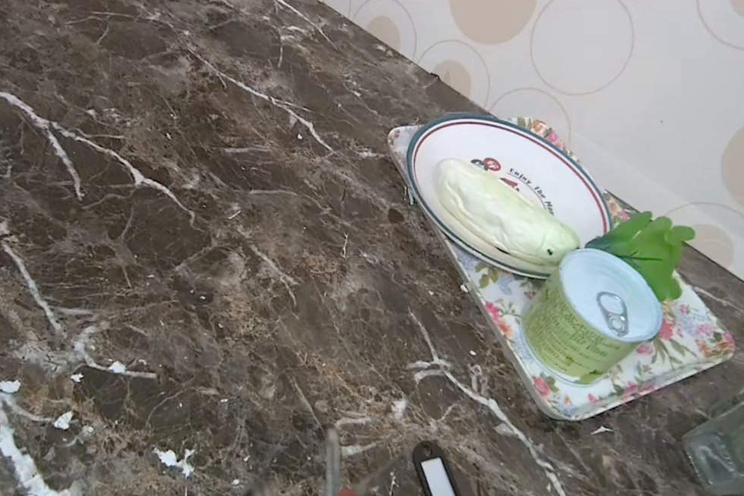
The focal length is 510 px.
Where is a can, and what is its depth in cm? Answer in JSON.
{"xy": [596, 312], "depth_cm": 35.0}
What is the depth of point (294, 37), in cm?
60.9
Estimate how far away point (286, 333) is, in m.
0.36
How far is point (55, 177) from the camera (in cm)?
40.0
